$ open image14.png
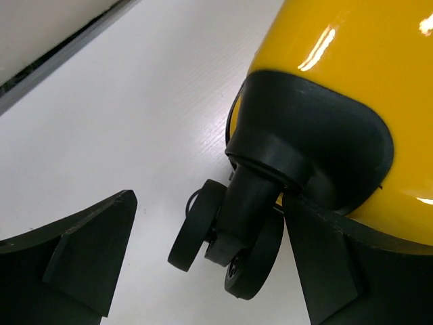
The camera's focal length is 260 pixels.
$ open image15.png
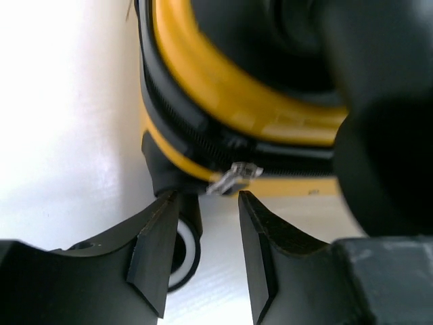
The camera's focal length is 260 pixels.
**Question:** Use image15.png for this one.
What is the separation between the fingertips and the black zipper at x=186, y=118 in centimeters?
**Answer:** 5.3

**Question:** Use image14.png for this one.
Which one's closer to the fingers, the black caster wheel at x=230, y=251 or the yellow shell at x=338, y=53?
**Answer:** black caster wheel

